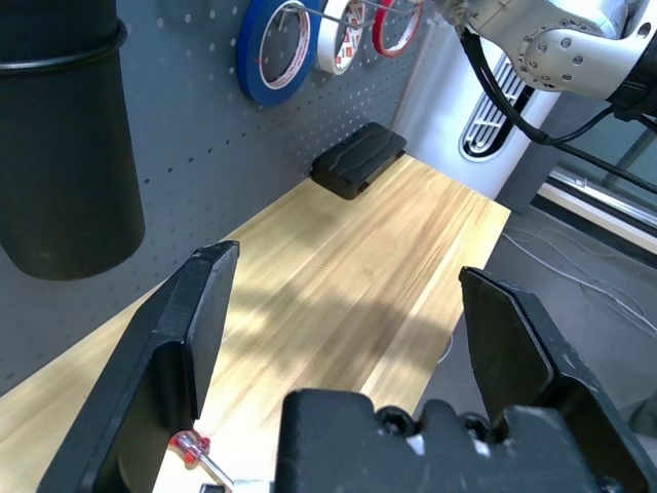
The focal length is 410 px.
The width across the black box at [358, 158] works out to 8 cm.
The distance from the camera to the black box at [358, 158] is 63 cm.
